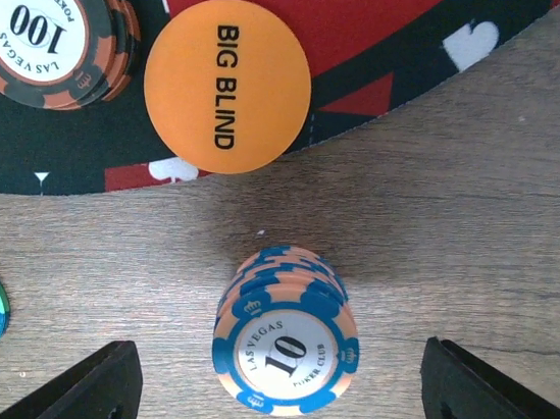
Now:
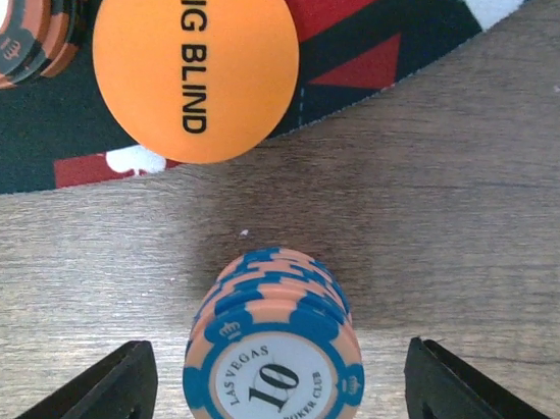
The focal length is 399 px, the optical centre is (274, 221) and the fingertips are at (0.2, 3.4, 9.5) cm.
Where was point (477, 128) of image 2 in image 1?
[457, 150]
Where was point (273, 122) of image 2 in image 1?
[289, 141]
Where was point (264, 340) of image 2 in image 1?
[279, 316]
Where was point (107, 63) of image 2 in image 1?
[155, 92]
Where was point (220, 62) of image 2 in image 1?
[247, 92]
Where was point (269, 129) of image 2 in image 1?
[285, 147]
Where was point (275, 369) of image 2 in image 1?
[288, 341]
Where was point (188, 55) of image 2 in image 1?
[221, 86]
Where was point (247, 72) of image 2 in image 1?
[268, 101]
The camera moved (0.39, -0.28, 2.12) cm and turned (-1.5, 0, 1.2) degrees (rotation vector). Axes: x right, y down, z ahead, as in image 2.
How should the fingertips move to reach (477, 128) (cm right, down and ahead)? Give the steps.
Match in image 1: (457, 150)
Lens distortion: small
With the camera's turn undone = (457, 150) rotated by (1.5, 0, -1.2) degrees = (456, 135)
Shift in x = 456 - 477 = -21 px
Pixels from centre = 456 - 274 = 182 px
Depth = (focal length × move right - pixels from centre × move ahead) / shift = (399 × 0.39 - 182 × 2.12) / (-21) = (155.61 - 385.84) / (-21) = -230.23 / (-21) = 11.0 cm
Right of the camera = (x - centre x) × depth / focal length = (477 - 274) × 11.0 / 399 = 5.6 cm
Down from the camera = (y - centre y) × depth / focal length = (128 - 221) × 11.0 / 399 = -2.6 cm
Offset = (right, down, depth) - fingertips = (5.6, -2.6, 11.0) - (0.2, 3.4, 9.5) = (5.4, -6.0, 1.5) cm
Would closing now pinch that exact spot? no
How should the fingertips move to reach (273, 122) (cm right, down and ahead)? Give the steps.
Match in image 1: (289, 141)
Lens distortion: small
With the camera's turn undone = (289, 141) rotated by (1.5, 0, -1.2) degrees = (287, 130)
Shift in x = 287 - 273 = 14 px
Pixels from centre = 287 - 274 = 13 px
Depth = (focal length × move right - pixels from centre × move ahead) / shift = (399 × 0.39 - 13 × 2.12) / 14 = (155.61 - 27.56) / 14 = 128.05 / 14 = 9.1 cm
Right of the camera = (x - centre x) × depth / focal length = (273 - 274) × 9.1 / 399 = 0.0 cm
Down from the camera = (y - centre y) × depth / focal length = (122 - 221) × 9.1 / 399 = -2.3 cm
Offset = (right, down, depth) - fingertips = (0.0, -2.3, 9.1) - (0.2, 3.4, 9.5) = (-0.2, -5.7, -0.4) cm
Would closing now pinch that exact spot? no
